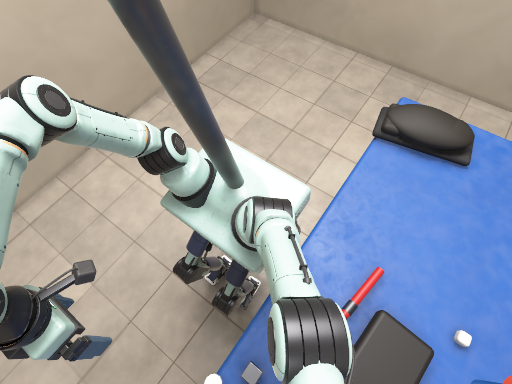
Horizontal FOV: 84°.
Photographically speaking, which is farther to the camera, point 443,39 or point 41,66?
point 443,39

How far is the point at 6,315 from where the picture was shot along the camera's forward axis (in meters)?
0.311

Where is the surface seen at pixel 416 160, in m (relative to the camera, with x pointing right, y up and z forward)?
(0.524, 0.103, 0.927)

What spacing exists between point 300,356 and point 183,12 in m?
2.317

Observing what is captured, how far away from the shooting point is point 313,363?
0.304m

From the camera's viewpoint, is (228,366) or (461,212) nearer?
(228,366)

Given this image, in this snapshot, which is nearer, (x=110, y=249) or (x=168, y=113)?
(x=110, y=249)

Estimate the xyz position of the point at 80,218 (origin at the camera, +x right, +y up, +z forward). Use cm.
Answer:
(-105.8, -16.0, 171.1)

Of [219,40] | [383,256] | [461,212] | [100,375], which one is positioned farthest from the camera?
[219,40]

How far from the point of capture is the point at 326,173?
1802mm

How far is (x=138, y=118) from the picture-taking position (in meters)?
2.081

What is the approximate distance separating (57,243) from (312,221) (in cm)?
148.1

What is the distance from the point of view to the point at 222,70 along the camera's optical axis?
2.298 meters

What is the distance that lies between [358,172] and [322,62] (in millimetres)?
1719

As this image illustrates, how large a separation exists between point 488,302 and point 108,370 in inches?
60.01

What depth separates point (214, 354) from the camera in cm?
134.7

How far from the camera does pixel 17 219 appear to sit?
1722 mm

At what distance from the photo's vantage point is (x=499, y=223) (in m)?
0.816

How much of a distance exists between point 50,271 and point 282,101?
1.818 meters

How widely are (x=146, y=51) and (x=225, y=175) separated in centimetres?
39.1

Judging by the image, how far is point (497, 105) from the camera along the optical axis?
2.009m

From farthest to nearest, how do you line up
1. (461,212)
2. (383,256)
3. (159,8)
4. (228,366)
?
(461,212) > (383,256) > (228,366) > (159,8)

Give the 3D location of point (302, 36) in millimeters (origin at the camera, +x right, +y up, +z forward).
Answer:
(405, 1355, 2473)
